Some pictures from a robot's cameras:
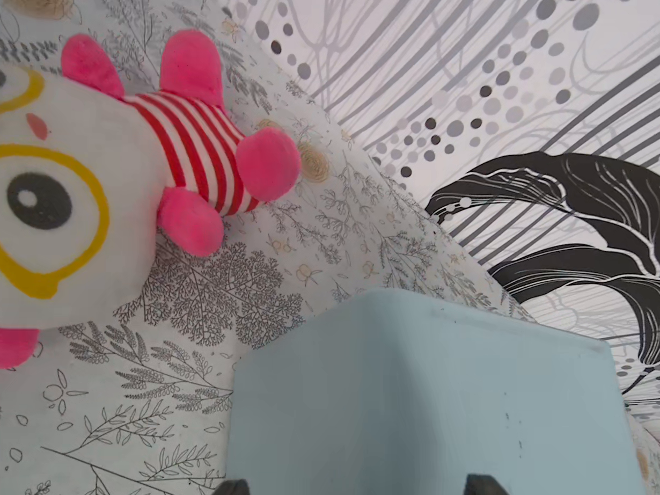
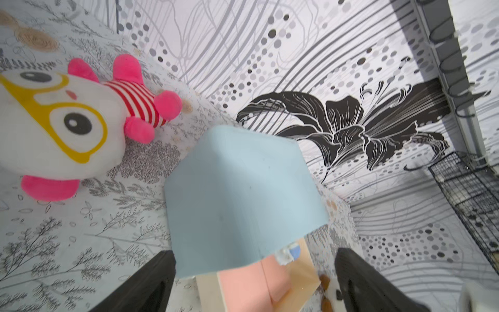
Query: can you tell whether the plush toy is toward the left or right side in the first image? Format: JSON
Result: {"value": "left"}
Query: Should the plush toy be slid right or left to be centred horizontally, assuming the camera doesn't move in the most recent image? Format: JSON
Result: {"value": "right"}
